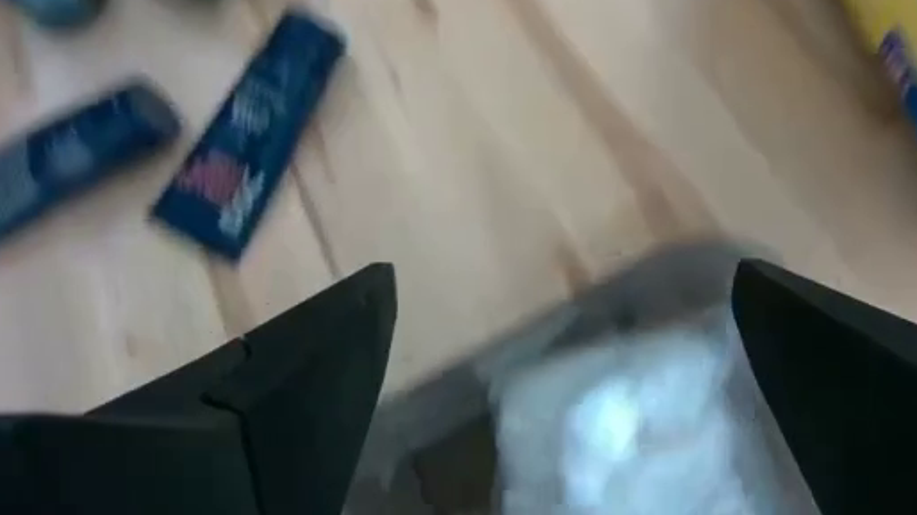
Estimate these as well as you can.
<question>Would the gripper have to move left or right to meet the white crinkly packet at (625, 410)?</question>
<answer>That's right.</answer>
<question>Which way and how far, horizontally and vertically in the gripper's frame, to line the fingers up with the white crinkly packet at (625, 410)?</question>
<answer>Move 0.017 meters to the right and 0.052 meters down.</answer>
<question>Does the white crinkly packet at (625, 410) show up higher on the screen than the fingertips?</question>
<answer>No.</answer>
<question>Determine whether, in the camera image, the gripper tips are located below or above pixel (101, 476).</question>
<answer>In the camera image, the gripper tips are above pixel (101, 476).</answer>
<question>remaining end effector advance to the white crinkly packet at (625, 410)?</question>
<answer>Approx. 0.028 meters.</answer>
